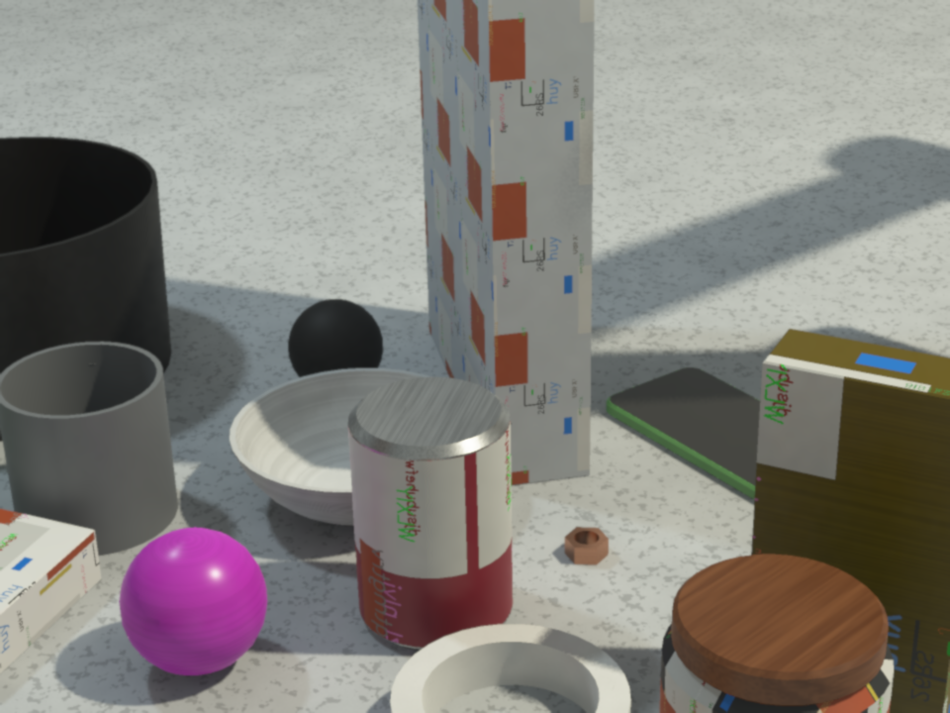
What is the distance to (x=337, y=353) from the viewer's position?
39.70 inches

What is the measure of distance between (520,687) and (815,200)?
0.627 metres

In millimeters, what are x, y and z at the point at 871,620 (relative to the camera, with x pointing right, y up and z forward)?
(145, -97, 638)

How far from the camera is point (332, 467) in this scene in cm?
95.7

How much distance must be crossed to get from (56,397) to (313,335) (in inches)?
6.12

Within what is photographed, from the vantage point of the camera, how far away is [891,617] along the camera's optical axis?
2.387 ft

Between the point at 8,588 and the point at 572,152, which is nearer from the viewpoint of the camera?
the point at 8,588

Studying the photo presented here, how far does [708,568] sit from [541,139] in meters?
0.272

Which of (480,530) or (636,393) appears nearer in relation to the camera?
(480,530)

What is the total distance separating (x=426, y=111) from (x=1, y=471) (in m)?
0.321

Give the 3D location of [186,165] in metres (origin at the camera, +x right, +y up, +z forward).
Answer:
(-0.232, 0.153, 1.398)

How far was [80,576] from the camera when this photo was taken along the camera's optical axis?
2.798 feet

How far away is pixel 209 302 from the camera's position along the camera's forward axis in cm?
116.4

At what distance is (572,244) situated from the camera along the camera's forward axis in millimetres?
887

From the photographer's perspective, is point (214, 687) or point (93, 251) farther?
point (93, 251)

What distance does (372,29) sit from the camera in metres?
1.734

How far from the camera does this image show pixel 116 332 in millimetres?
1012
